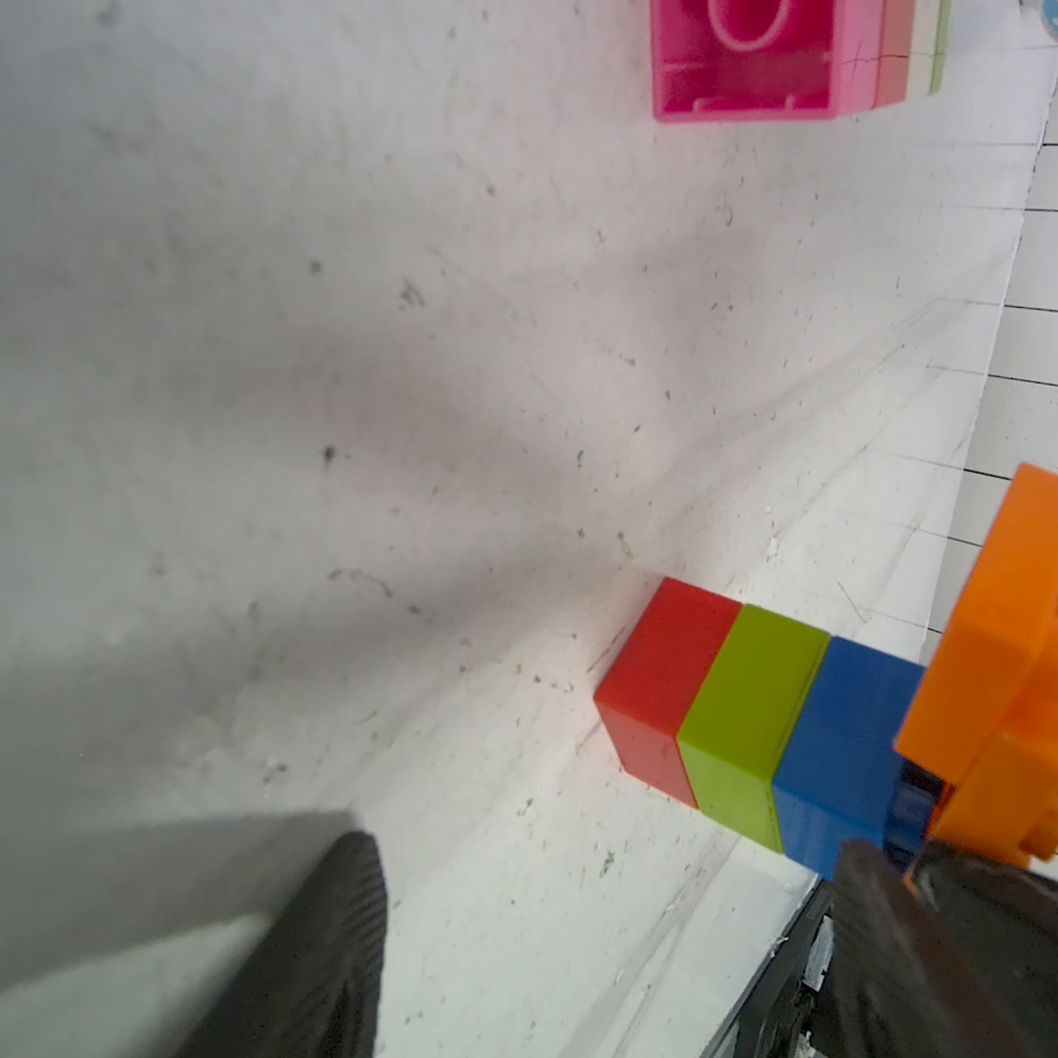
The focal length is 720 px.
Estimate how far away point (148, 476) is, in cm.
6.4
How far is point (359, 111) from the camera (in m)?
0.07
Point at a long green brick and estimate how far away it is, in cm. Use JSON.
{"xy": [731, 739], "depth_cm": 13.1}
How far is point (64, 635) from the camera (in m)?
0.06
